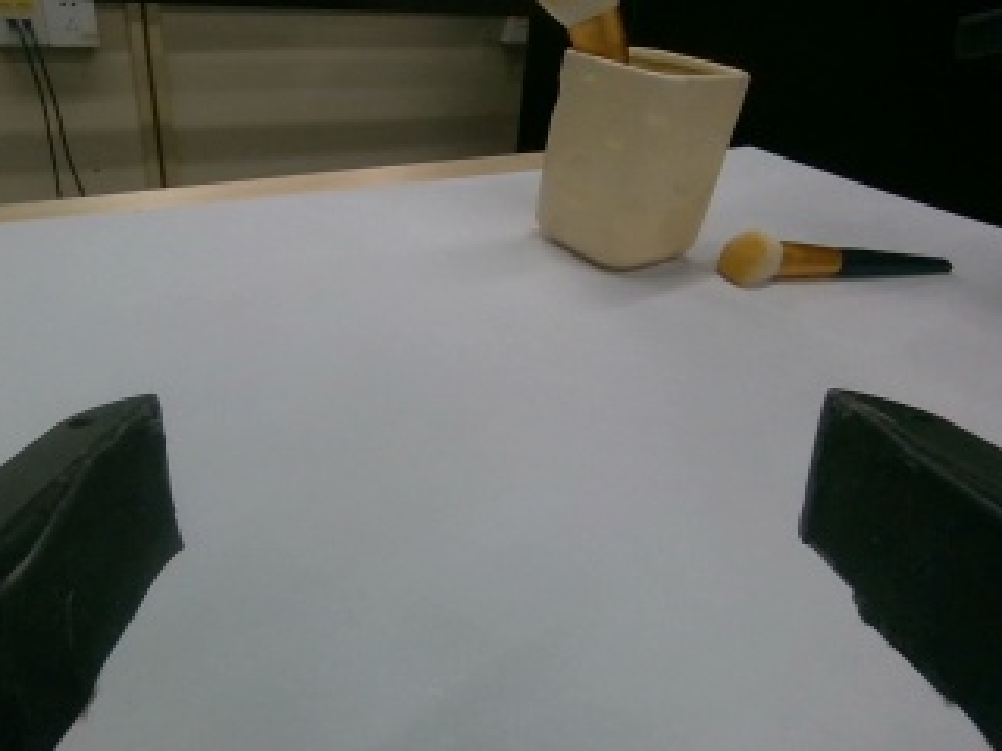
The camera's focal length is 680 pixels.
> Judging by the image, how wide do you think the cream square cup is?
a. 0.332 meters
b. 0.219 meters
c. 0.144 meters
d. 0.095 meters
d
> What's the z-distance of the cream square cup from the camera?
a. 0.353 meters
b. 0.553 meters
a
